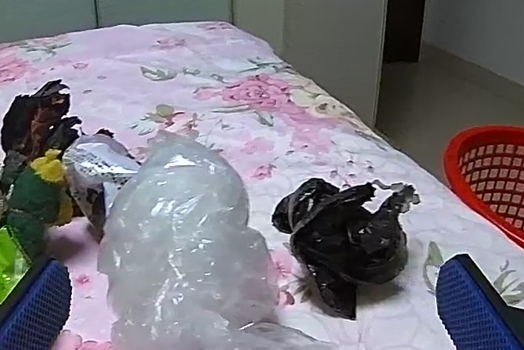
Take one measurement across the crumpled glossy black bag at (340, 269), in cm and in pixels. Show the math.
Actual span ~ 6.1 cm
Edge pixels: (338, 317), (346, 187)
Apparent span = sqrt((346 - 338)**2 + (317 - 187)**2) = 130 px
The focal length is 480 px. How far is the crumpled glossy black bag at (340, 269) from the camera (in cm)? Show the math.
Depth = focal length * actual span / apparent span = 480 * 6.1 / 130 = 22.5 cm
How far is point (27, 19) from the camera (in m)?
1.086
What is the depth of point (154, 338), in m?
0.155
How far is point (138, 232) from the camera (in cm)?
16.7
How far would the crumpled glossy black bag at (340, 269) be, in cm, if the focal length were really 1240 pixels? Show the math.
Depth = focal length * actual span / apparent span = 1240 * 6.1 / 130 = 58.2 cm
